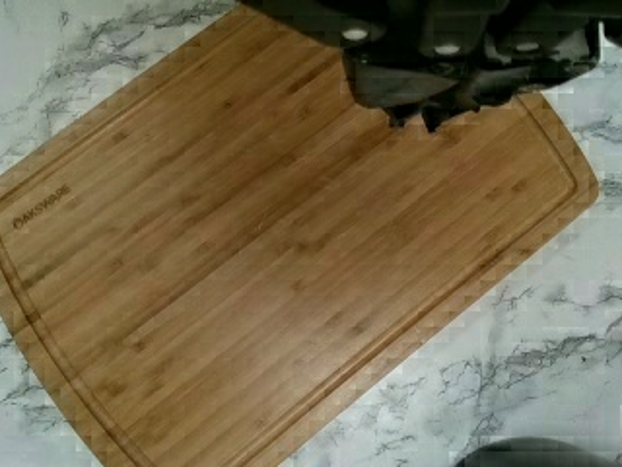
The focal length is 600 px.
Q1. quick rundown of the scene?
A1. A wooden cutting board with a groove around its edge lies at an angle on a marble-patterned surface. The gripper reaches in over it from the top, and part of a dark rounded object shows at the bottom right. Nothing is resting on the visible part of the board.

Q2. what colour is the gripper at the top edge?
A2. black

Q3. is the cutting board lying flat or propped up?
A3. lying flat

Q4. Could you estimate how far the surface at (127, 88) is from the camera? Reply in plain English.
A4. Around 472 mm.

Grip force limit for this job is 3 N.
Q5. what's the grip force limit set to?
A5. The grip force limit is 3 N.

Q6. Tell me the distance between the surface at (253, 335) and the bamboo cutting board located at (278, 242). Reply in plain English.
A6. 70 mm

